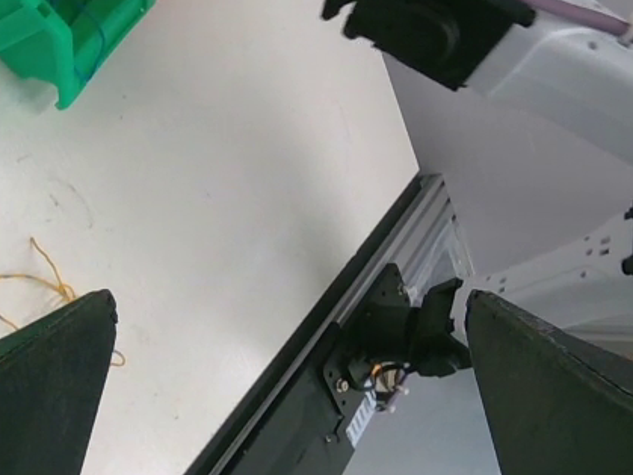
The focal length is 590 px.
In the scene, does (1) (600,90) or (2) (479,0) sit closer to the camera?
(2) (479,0)

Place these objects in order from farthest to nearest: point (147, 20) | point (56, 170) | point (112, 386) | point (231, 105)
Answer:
point (231, 105) → point (147, 20) → point (112, 386) → point (56, 170)

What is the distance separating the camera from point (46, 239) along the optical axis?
38.4 centimetres

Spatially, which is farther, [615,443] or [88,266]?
[88,266]

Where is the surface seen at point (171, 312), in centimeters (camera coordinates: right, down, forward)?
(-11.5, 5.9, 46.6)

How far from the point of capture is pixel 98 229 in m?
0.42

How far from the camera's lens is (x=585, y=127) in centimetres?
32.9

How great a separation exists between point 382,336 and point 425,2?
423mm

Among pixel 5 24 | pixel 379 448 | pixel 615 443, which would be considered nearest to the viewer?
pixel 615 443

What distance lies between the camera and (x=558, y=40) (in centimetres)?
29.3

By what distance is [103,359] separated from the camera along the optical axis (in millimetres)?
139

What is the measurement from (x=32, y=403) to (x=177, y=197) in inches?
15.23

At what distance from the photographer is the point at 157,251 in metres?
0.46

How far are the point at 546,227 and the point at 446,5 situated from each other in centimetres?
64.1

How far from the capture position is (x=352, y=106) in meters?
0.71

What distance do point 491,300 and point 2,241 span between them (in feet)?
1.07

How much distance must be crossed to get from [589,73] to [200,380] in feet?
1.18

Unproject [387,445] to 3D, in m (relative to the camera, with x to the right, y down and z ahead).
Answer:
(0.085, 0.250, 0.717)

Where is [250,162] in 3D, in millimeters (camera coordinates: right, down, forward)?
(-63, -70, 553)

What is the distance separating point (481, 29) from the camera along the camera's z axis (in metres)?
0.29

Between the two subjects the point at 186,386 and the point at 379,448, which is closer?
the point at 186,386

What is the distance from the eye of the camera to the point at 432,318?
1.975 ft

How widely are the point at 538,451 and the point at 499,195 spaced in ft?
2.64
